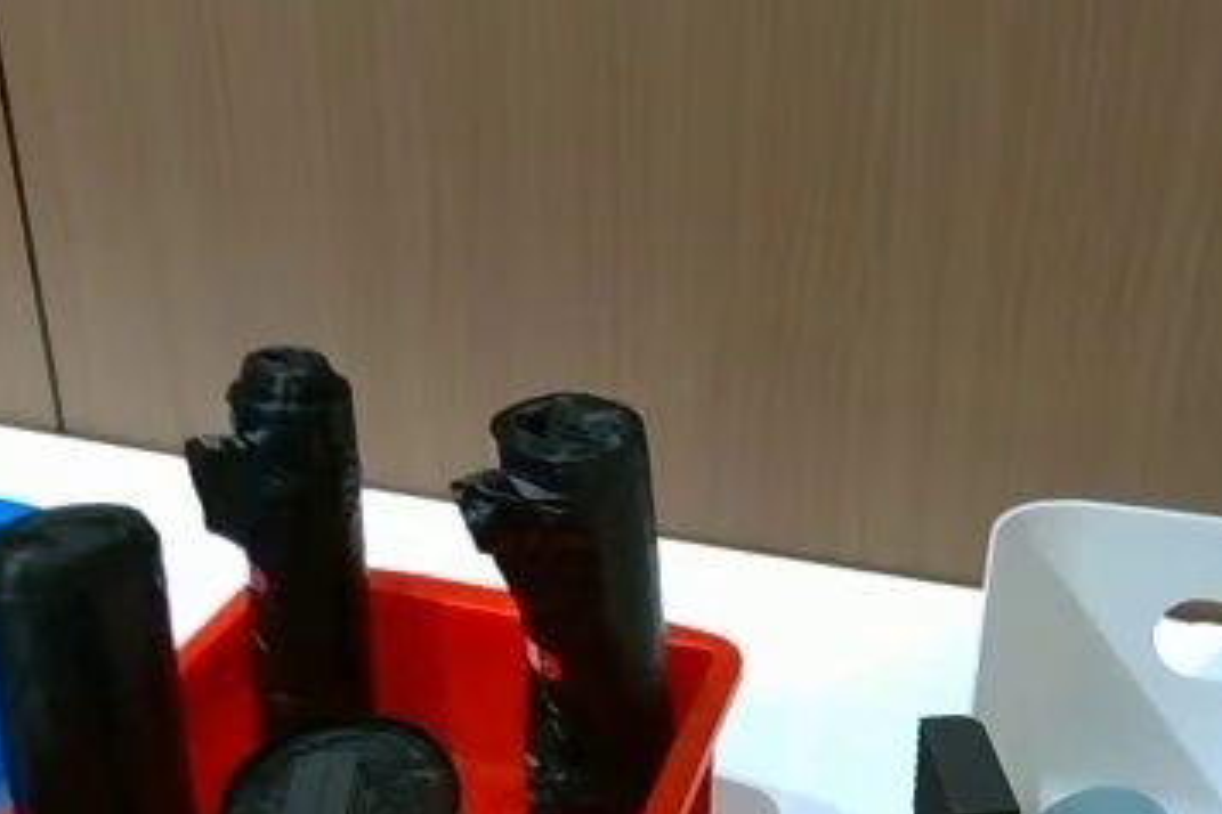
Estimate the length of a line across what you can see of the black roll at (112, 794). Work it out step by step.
Actual size ≈ 4.2 cm
Edges: (15, 808), (191, 784)
Apparent size = √((191 - 15)² + (808 - 784)²) = 178 px
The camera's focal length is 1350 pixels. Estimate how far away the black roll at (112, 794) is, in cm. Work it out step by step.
Distance = focal length × actual size / apparent size = 1350 × 4.2 / 178 = 31.9 cm
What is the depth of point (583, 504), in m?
0.37
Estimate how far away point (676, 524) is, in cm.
64.9
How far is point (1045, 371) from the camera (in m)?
0.57
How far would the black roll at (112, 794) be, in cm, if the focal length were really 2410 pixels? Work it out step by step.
Distance = focal length × actual size / apparent size = 2410 × 4.2 / 178 = 56.9 cm
